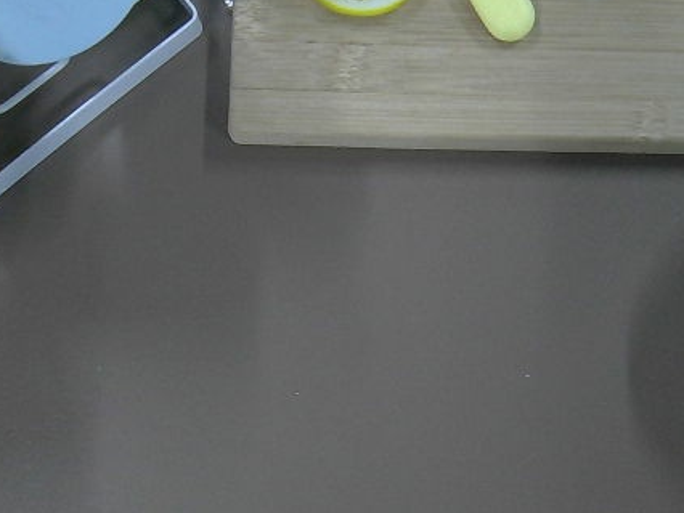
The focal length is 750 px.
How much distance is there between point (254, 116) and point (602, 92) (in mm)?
156

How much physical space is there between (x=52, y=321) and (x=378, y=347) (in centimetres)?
14.8

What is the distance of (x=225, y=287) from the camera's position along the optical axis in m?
0.34

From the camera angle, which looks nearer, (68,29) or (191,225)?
(68,29)

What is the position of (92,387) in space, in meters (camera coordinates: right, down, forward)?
(-0.112, 0.059, 0.332)

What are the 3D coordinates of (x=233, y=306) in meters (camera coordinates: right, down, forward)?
(-0.049, 0.023, 0.337)

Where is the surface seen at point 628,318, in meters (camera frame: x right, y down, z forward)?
(0.129, 0.028, 0.337)

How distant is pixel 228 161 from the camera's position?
34.7 cm

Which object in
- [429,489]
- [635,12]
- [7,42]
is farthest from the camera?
[635,12]

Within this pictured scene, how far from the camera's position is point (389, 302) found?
1.107 ft

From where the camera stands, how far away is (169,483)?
0.33m

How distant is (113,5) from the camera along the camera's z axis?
0.26 meters

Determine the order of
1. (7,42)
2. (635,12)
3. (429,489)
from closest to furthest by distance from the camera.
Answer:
(7,42)
(429,489)
(635,12)

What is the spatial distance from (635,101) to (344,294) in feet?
0.51

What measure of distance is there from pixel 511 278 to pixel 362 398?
8.7 centimetres

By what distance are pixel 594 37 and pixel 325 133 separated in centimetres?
13.0

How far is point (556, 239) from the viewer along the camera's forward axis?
342 millimetres

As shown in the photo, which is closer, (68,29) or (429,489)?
(68,29)

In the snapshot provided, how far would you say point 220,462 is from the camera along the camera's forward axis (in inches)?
12.86

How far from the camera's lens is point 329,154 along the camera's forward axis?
348 mm

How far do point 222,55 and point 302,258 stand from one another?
0.10 m

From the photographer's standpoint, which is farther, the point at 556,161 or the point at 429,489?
the point at 556,161

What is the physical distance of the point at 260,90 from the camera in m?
0.34
